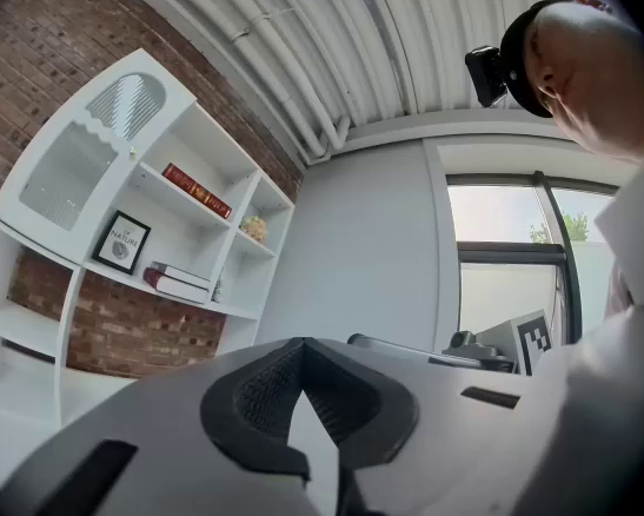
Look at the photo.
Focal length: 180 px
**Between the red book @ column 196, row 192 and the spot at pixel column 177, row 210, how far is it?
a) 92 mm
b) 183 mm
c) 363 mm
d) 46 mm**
b

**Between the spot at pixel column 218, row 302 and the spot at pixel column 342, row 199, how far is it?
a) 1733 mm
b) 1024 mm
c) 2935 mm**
b

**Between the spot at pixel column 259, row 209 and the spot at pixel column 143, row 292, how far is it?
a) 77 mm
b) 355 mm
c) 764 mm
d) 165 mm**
c

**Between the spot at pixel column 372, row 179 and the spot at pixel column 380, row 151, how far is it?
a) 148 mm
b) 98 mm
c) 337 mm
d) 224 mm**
c

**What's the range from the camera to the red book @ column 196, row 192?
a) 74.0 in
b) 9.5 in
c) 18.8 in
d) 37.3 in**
c

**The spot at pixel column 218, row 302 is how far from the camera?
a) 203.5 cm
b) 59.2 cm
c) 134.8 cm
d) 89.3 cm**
b

